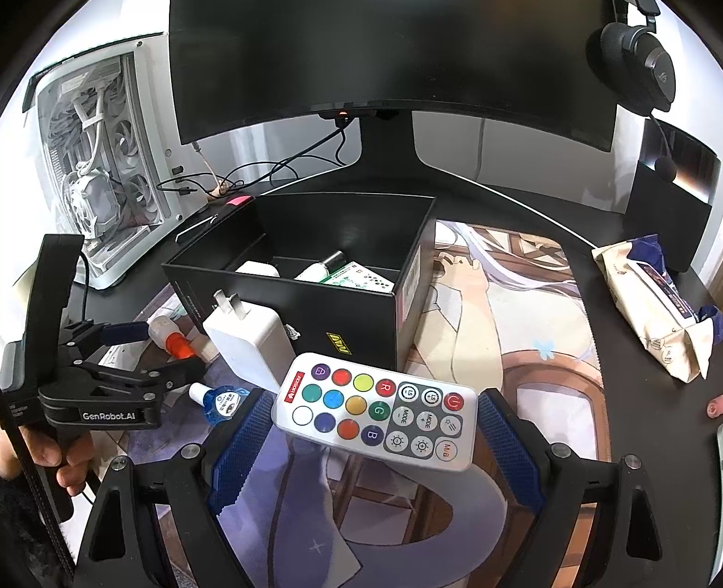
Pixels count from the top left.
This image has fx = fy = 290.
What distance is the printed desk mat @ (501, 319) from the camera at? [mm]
193 millimeters
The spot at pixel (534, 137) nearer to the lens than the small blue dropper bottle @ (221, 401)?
no
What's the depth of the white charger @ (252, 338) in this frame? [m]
0.133 meters
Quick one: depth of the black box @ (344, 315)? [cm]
13.1 centimeters
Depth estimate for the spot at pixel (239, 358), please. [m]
0.151 meters
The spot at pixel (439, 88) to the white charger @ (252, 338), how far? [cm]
28.7 centimeters
